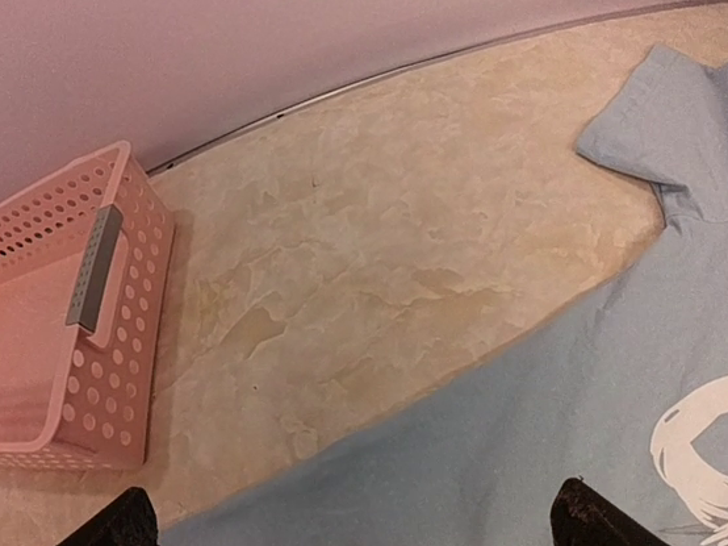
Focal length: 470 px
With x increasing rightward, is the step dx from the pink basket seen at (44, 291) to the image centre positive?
yes
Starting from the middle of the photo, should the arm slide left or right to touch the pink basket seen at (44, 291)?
left
